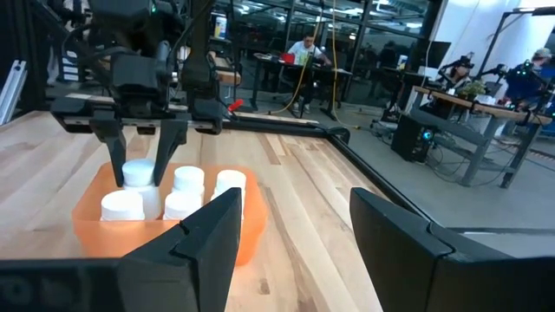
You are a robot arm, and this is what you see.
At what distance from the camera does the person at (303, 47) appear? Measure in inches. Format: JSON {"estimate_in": 140.1}
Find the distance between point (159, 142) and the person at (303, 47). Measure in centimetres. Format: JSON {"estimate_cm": 353.7}
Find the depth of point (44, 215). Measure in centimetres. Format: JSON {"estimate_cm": 33.5}
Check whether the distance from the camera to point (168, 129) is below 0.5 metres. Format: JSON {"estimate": true}
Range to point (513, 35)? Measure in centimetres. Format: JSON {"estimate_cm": 335.4}
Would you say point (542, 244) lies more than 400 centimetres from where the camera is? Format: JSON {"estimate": false}
